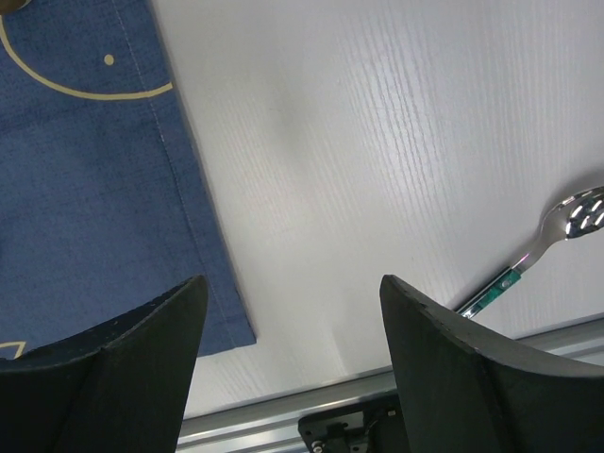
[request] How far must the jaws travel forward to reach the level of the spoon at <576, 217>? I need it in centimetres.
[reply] 9.9 centimetres
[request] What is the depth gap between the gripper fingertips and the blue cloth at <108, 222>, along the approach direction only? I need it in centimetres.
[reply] 11.2 centimetres
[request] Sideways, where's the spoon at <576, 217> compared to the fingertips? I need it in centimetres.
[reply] 20.6 centimetres to the right
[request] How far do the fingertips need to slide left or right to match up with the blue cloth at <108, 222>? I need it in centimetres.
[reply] 14.9 centimetres to the left
